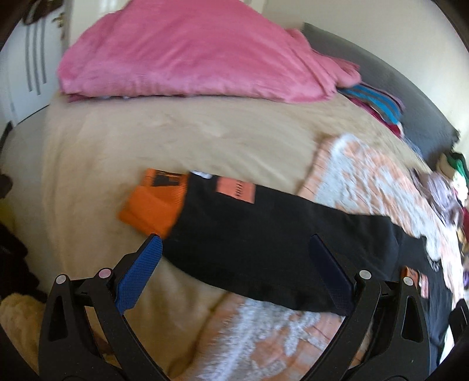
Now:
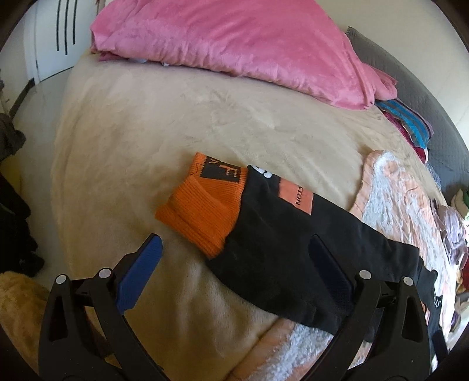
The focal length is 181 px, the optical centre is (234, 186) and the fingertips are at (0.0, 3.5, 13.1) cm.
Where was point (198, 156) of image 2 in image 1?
[148, 171]
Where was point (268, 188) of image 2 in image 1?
[208, 186]
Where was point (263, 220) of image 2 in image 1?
[204, 213]
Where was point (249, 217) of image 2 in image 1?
[191, 211]
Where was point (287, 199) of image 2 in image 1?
[226, 193]
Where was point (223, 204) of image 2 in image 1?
[167, 203]
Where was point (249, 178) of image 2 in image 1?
[190, 181]
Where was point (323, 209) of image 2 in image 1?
[265, 197]
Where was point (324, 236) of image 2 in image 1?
[268, 220]
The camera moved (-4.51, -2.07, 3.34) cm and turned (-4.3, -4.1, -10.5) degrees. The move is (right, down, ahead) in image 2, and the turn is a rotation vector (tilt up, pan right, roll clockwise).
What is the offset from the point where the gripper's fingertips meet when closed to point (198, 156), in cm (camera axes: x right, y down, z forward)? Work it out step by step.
Same point in image 1: (148, 171)
Lens distortion: too large to triangulate
Estimated depth ≈ 16.2 cm
Right of the camera = (x − centre x) × depth / focal length = (198 − 234) × 16.2 / 181 = -3.2 cm
Down from the camera = (y − centre y) × depth / focal length = (156 − 186) × 16.2 / 181 = -2.7 cm
From the fingertips = (right, down, depth) − fingertips = (-3.2, -2.7, 16.2) − (0.0, 3.5, 13.1) = (-3.2, -6.2, 3.1) cm
Would closing now pinch that exact spot? no
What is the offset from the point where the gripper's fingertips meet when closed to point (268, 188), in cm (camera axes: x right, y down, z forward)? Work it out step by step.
Same point in image 1: (208, 186)
Lens distortion: small
Corrected for the turn = (208, 186) rotated by (4.3, 4.1, 10.5) degrees = (223, 169)
Parallax in x = 223 − 268 = -45 px
Pixels from centre = 223 − 234 = -11 px
Depth = (focal length × move right − pixels from centre × move ahead) / parallax = (181 × (-4.51) − (-11) × 3.34) / (-45) = (-816.31 − (-36.74)) / (-45) = -779.57 / (-45) = 17.3 cm
Right of the camera ≈ 3.4 cm
Down from the camera ≈ 0.2 cm
From the fingertips = (right, down, depth) − fingertips = (3.4, 0.2, 17.3) − (0.0, 3.5, 13.1) = (3.4, -3.3, 4.2) cm
Would closing now pinch that exact spot? no
